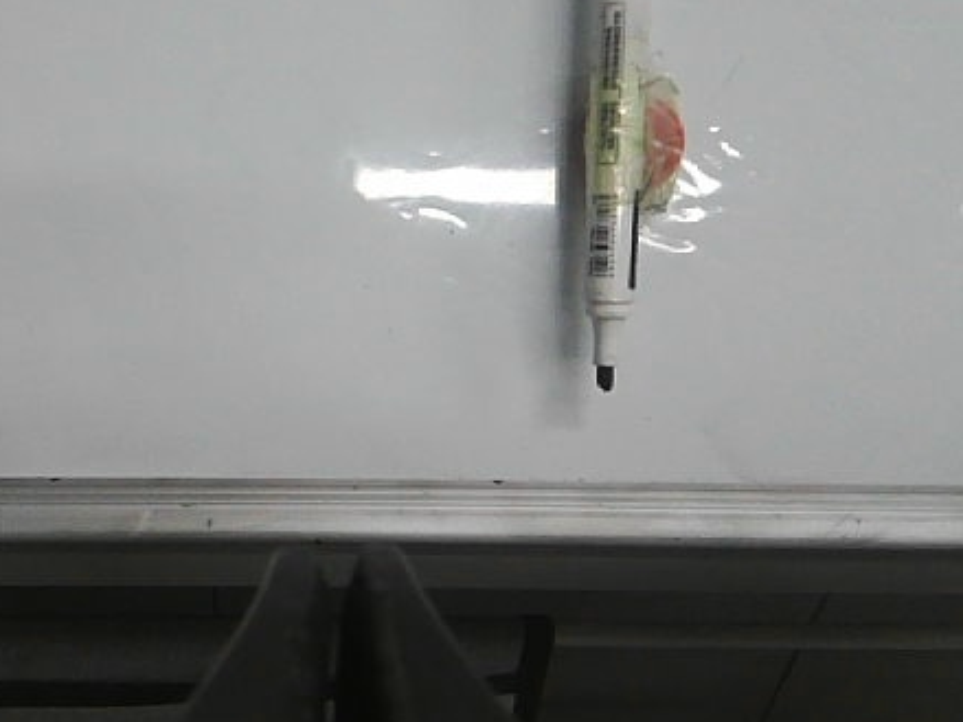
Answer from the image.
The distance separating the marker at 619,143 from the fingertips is 9 inches.
